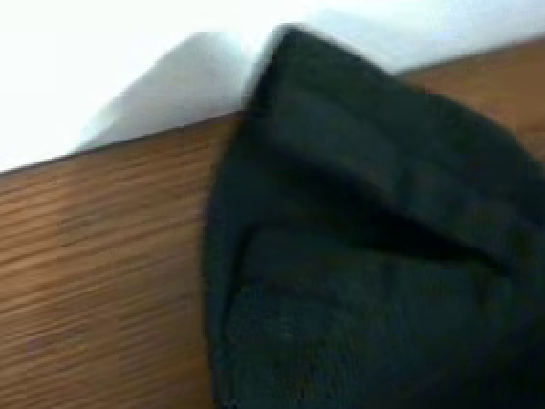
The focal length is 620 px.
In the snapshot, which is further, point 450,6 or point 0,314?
point 450,6

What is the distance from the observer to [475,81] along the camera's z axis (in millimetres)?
152

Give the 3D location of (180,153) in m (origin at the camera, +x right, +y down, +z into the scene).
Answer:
(-0.020, -0.011, 0.138)

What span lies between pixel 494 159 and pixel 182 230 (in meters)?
0.071

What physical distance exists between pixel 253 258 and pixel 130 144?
0.037 m

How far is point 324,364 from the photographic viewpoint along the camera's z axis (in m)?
0.126

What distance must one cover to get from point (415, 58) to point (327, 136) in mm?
31

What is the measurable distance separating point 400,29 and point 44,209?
86 mm

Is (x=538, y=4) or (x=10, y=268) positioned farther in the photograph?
(x=538, y=4)

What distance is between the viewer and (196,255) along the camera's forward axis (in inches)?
5.04

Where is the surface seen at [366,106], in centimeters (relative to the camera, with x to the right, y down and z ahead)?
(2.0, -2.1, 14.0)

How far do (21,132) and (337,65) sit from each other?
0.069 m

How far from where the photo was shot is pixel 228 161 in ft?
0.443

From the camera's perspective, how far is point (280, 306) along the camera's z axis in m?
0.129

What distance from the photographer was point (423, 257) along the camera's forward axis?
138 millimetres

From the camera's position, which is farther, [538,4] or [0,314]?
[538,4]

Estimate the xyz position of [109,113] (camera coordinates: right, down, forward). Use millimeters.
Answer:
(-34, -19, 130)

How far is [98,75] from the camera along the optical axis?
0.120 metres

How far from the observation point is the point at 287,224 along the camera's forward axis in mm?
137

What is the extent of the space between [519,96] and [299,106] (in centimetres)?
5.5

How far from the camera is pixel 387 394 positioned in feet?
0.413
